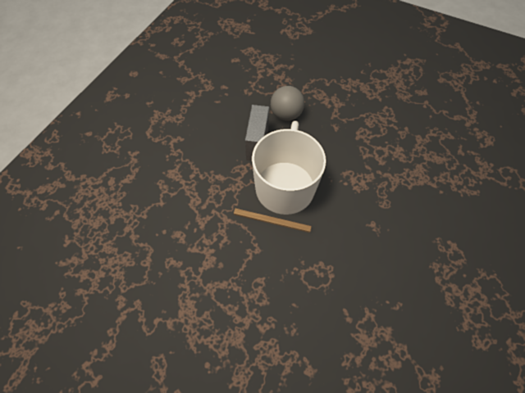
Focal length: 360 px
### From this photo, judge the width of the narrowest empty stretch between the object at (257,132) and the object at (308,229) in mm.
90

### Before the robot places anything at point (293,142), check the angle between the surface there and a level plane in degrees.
88

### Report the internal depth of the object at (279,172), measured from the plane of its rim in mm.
77

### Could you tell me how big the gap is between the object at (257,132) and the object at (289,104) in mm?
16

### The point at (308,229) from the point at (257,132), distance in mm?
163

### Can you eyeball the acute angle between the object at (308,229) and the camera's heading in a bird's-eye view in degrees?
77

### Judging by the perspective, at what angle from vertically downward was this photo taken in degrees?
28

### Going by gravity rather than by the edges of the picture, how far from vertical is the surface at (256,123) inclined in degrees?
90

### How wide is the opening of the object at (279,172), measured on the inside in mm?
95

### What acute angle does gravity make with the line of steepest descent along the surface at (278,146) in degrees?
3

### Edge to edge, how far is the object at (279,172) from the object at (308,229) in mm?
10

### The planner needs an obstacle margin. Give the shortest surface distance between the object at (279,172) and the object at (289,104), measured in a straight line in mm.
35

